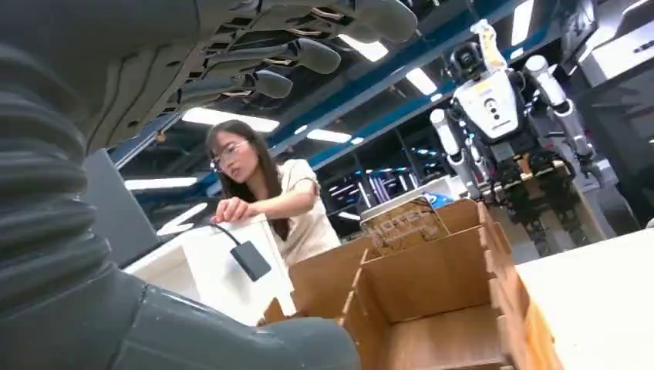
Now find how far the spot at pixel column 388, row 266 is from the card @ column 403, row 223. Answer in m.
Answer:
0.037 meters.
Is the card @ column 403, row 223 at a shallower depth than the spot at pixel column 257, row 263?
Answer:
Yep.
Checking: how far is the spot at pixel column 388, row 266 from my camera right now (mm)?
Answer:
254 millimeters.
